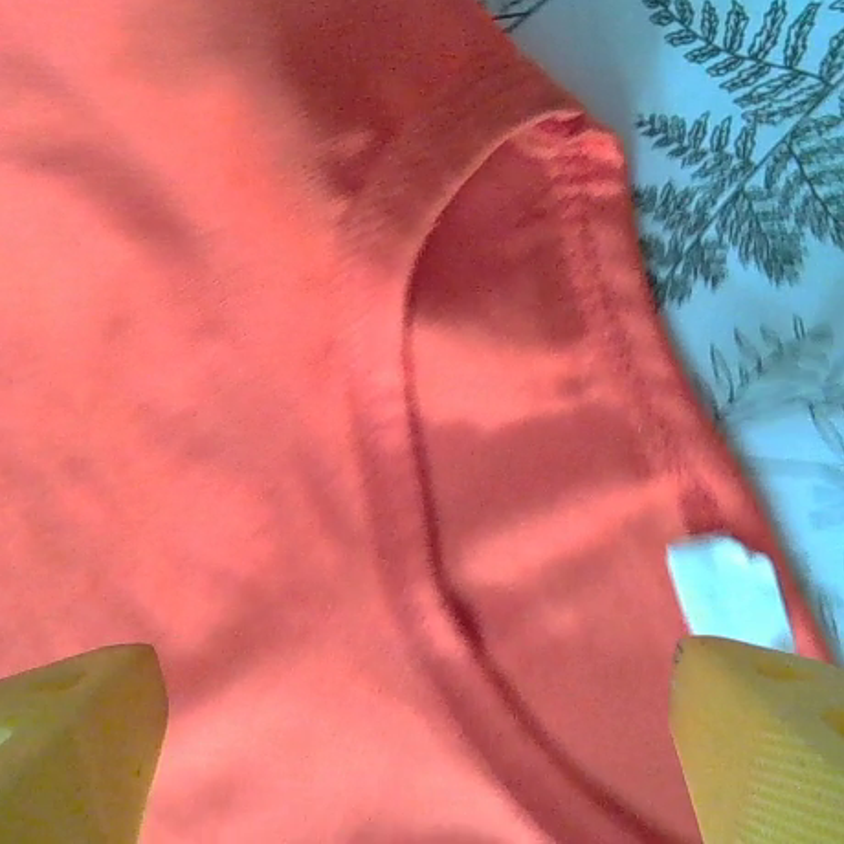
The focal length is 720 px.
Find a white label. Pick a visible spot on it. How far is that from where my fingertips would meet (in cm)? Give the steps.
Where the fingertips would meet: at (418, 675), depth ~ 9.3 cm
White label: at (729, 589), depth ~ 13.0 cm
Ahead = object depth - fingertip depth = 13.0 - 9.3 = 3.7 cm
Right of the fingertips ~ 5.7 cm
Down from the fingertips ~ -0.1 cm
Total distance = sqrt(ahead**2 + right**2 + down**2) = sqrt(3.7**2 + 5.7**2 + (-0.1)**2) = 6.8 cm
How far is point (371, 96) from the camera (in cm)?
13.3
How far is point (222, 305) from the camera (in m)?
0.175
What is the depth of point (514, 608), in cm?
15.5
